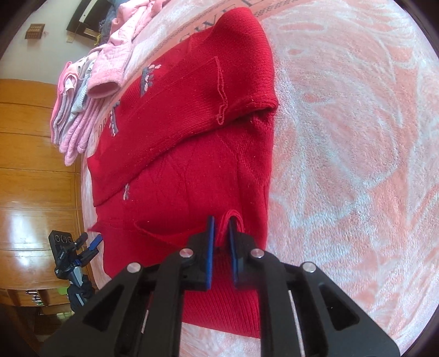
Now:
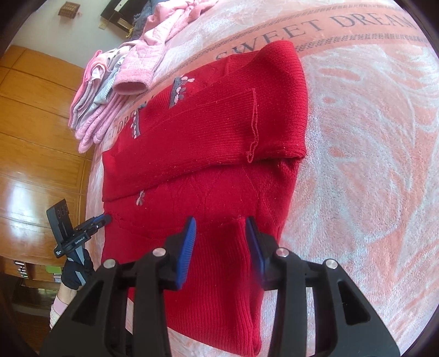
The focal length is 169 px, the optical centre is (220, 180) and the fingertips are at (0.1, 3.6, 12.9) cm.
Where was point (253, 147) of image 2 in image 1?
[223, 109]
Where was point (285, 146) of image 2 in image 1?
[253, 98]
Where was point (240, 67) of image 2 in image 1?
[202, 42]
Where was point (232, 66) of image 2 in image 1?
[195, 43]
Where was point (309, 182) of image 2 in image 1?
[289, 133]
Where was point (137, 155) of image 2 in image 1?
[117, 150]
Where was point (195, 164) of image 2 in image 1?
[169, 141]
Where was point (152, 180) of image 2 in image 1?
[133, 170]
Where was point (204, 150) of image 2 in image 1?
[176, 125]
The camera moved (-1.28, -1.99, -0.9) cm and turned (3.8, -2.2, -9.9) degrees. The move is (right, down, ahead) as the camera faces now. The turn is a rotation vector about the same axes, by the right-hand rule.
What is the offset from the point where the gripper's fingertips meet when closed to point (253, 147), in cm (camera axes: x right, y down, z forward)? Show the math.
In image 1: (223, 109)
Lens distortion: too large to triangulate
Depth: about 14.9 cm
Right of the camera = (x - centre x) * depth / focal length = (253 - 220) * 14.9 / 169 = 2.9 cm
Down from the camera = (y - centre y) * depth / focal length = (147 - 180) * 14.9 / 169 = -2.9 cm
From the fingertips = (right, down, depth) - fingertips = (2.9, -2.9, 14.9) - (0.1, 3.6, 12.9) = (2.8, -6.5, 2.0) cm
Between the fingers? no
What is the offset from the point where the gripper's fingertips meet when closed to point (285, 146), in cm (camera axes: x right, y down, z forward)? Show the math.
In image 1: (253, 98)
Lens distortion: too large to triangulate
Depth: about 12.0 cm
Right of the camera: about 4.9 cm
Down from the camera: about -2.6 cm
From the fingertips = (right, down, depth) - fingertips = (4.9, -2.6, 12.0) - (0.1, 3.6, 12.9) = (4.8, -6.2, -0.9) cm
Between the fingers? no
